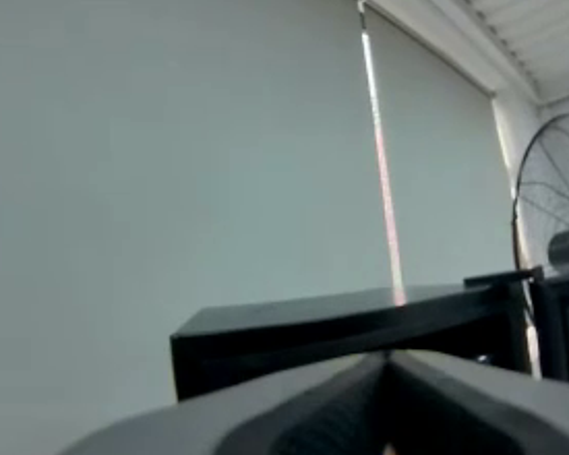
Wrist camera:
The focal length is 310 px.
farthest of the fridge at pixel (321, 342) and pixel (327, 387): the fridge at pixel (321, 342)
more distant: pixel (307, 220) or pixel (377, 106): pixel (377, 106)
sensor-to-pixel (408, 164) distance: 128.2 cm
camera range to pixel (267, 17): 104.2 cm
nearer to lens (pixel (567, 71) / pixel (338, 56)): pixel (338, 56)
